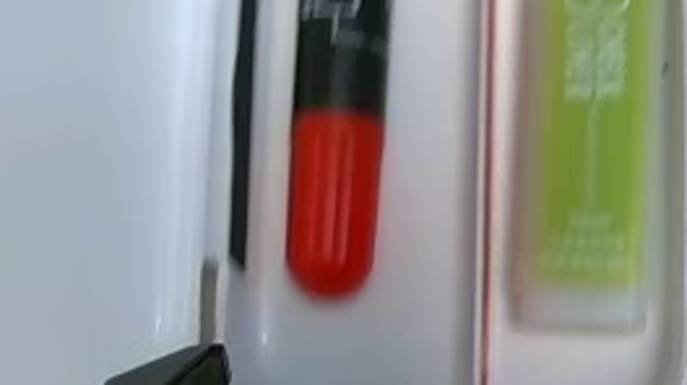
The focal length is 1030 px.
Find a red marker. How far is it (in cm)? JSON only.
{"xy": [331, 139], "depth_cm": 18.5}
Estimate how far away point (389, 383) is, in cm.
18.8
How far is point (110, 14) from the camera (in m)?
0.179
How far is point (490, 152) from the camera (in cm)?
19.4
